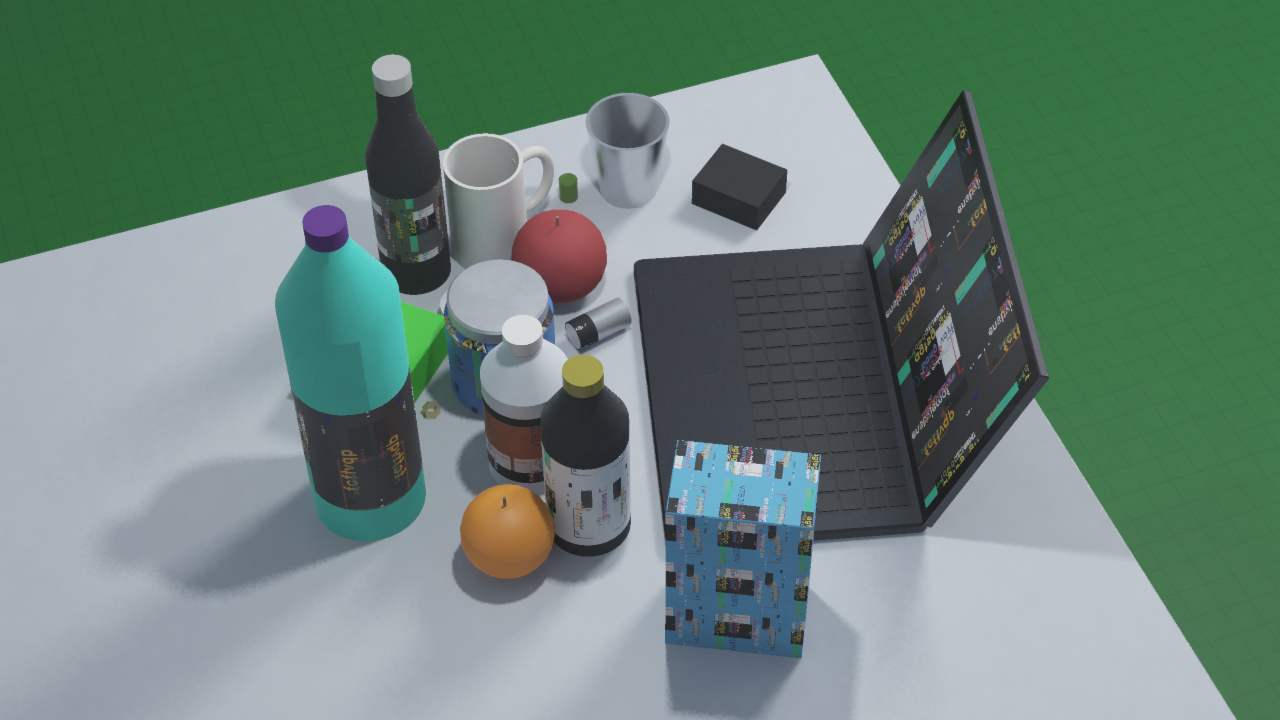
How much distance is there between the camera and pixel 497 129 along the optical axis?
3.26m

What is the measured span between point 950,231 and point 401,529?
0.49m

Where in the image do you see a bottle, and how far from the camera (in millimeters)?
(586, 461), 1596 millimeters

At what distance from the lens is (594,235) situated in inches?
71.71

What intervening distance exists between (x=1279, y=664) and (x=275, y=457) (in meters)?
1.42

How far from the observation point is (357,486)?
5.392 feet

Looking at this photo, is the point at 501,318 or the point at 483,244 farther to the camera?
the point at 483,244

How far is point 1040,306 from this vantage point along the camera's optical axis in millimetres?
3026

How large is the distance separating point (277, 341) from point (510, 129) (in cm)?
147.3

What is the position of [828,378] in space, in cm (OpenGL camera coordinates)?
(15.4, -1.5, -178.4)

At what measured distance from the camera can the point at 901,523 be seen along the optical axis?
169.0 cm

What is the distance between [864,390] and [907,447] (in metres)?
0.07

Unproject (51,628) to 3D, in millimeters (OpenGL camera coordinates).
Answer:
(-443, -202, -1647)

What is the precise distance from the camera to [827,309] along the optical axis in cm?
183.4

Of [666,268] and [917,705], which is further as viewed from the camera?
[666,268]

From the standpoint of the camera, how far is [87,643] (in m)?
1.64

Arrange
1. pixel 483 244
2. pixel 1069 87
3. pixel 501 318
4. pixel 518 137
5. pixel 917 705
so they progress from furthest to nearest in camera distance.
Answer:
pixel 1069 87 > pixel 518 137 > pixel 483 244 > pixel 501 318 > pixel 917 705

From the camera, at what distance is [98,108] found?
10.823ft
